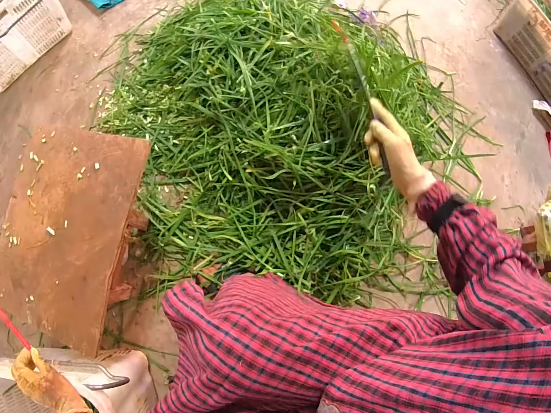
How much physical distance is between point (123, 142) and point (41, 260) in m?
0.29

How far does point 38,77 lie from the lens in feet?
2.85

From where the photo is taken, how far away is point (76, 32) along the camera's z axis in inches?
34.28

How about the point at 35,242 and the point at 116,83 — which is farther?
the point at 116,83

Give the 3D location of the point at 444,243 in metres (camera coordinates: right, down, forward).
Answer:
(0.248, 0.053, 0.386)

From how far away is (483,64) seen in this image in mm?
1168

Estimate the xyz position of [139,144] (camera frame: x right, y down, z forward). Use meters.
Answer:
(-0.257, -0.120, 0.518)

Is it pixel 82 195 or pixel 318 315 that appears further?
pixel 82 195

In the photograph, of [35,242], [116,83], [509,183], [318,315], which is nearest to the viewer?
[318,315]

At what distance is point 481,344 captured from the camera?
17.9 cm

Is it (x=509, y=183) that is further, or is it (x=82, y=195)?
(x=509, y=183)

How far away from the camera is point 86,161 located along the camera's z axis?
49.5 cm

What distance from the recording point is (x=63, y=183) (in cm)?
49.1

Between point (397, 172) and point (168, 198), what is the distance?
1.918ft

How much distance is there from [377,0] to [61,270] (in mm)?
1488

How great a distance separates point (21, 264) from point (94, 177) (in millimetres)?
261

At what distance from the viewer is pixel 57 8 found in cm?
70.9

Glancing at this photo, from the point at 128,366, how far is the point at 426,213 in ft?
2.23

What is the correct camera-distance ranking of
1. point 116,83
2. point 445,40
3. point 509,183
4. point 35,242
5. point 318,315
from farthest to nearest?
point 445,40, point 509,183, point 116,83, point 35,242, point 318,315

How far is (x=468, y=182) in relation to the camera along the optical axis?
0.90 m

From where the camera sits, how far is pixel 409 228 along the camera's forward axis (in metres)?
0.83

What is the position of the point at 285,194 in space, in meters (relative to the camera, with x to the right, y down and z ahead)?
(0.023, -0.028, 0.695)

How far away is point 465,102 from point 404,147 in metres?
0.87
